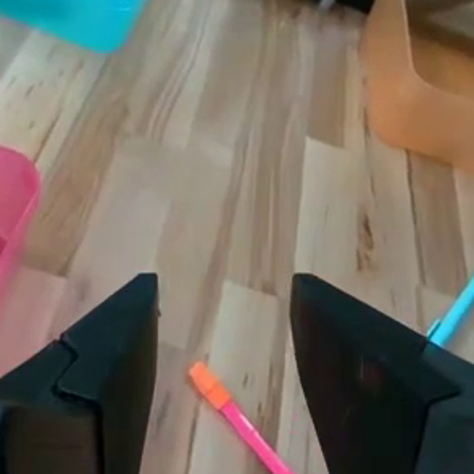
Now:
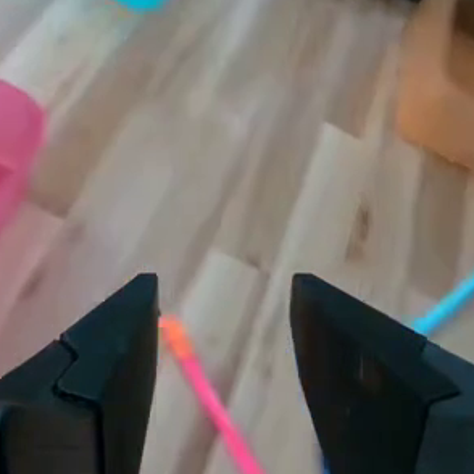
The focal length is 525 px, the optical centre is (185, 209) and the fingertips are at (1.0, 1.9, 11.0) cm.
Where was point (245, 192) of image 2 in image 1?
[246, 219]
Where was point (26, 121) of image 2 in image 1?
[16, 178]
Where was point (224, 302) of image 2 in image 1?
[249, 337]
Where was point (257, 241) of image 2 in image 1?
[268, 267]
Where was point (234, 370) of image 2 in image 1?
[274, 410]
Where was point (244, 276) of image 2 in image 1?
[263, 306]
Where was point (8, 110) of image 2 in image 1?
out of view
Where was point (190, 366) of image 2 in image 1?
[229, 413]
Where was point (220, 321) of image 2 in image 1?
[249, 359]
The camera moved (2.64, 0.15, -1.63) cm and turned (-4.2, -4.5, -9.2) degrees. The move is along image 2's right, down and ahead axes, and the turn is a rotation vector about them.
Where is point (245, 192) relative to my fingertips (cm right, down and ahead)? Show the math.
In image 1: (246, 219)
Lens distortion: small
Without the rotation = (246, 219) rotated by (4.2, 4.5, 9.2) degrees = (289, 194)
Disparity in x = 289 − 245 = 44 px
Pixels from centre = 289 − 185 = 104 px
Depth = (focal length × move right − pixels from centre × move ahead) / disparity = (525 × 2.64 − 104 × (-1.63)) / 44 = (1386 − (-169.52)) / 44 = 1555.52 / 44 = 35.4 cm
Right of the camera = (x − centre x) × depth / focal length = (245 − 185) × 35.4 / 525 = 4.0 cm
Down from the camera = (y − centre y) × depth / focal length = (192 − 209) × 35.4 / 525 = -1.1 cm
From the fingertips = (right, down, depth) − fingertips = (4.0, -1.1, 35.4) − (1.0, 1.9, 11.0) = (3.0, -3.0, 24.4) cm
Is that point where the fingertips would close? no
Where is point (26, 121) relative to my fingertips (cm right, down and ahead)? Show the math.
In image 1: (16, 178)
Lens distortion: small
Without the rotation = (16, 178) rotated by (4.2, 4.5, 9.2) degrees = (69, 117)
Disparity in x = 69 − 26 = 43 px
Pixels from centre = 69 − 185 = -116 px
Depth = (focal length × move right − pixels from centre × move ahead) / disparity = (525 × 2.64 − (-116) × (-1.63)) / 43 = (1386 − 189.08) / 43 = 1196.92 / 43 = 27.8 cm
Right of the camera = (x − centre x) × depth / focal length = (26 − 185) × 27.8 / 525 = -8.4 cm
Down from the camera = (y − centre y) × depth / focal length = (121 − 209) × 27.8 / 525 = -4.7 cm
From the fingertips = (right, down, depth) − fingertips = (-8.4, -4.7, 27.8) − (1.0, 1.9, 11.0) = (-9.4, -6.6, 16.8) cm
Is that point where the fingertips would close? no
